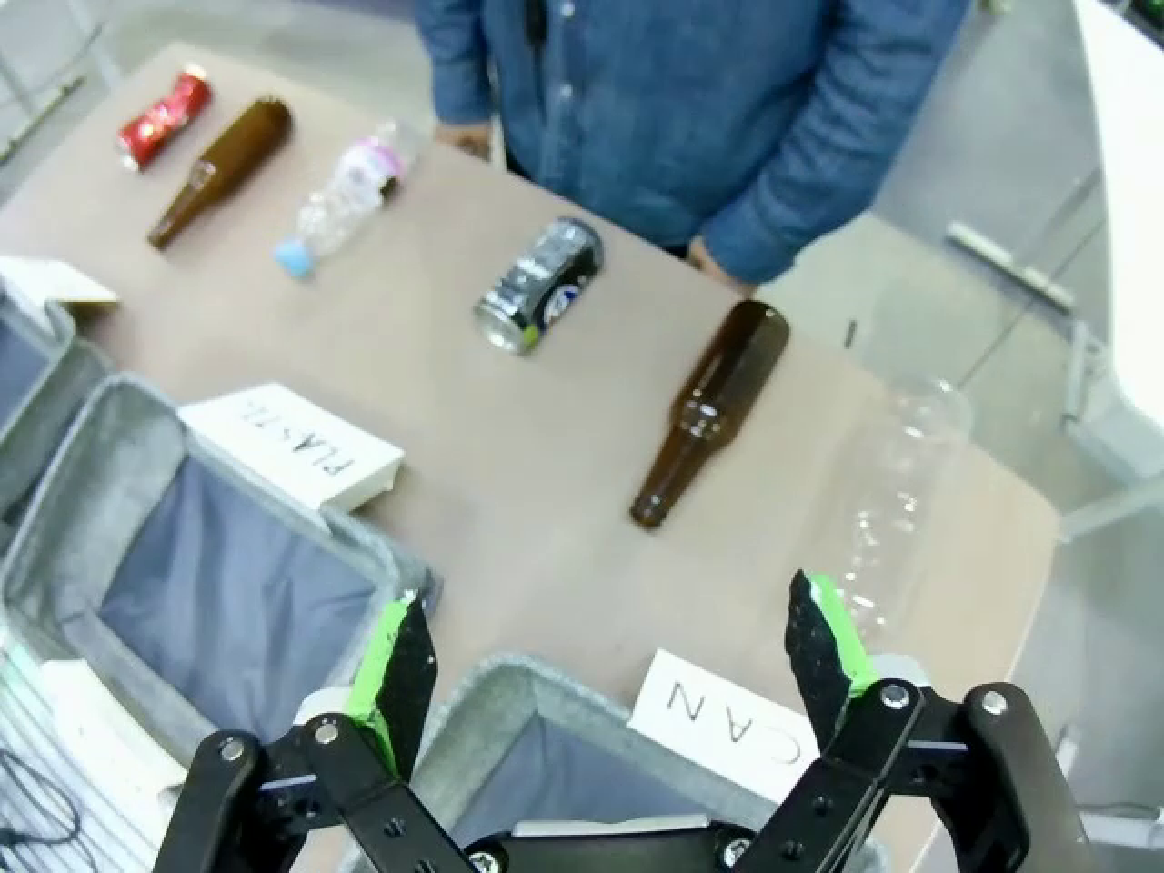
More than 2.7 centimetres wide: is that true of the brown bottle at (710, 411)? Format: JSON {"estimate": true}
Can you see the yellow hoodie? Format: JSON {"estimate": false}
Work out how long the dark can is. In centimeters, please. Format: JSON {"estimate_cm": 12.3}
